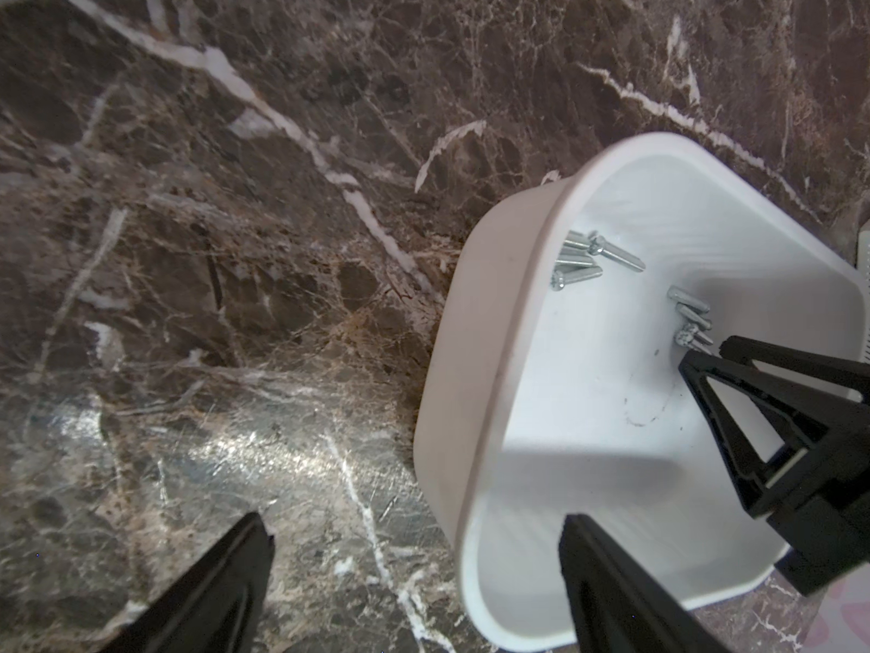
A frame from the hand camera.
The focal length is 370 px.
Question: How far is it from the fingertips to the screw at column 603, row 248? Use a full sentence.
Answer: The gap between the jaw tips and the screw at column 603, row 248 is about 157 mm.

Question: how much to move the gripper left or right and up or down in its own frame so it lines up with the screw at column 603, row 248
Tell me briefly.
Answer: Move 95 mm right and 37 mm up.

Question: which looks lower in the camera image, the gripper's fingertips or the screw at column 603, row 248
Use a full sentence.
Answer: The gripper's fingertips are lower in the camera image.

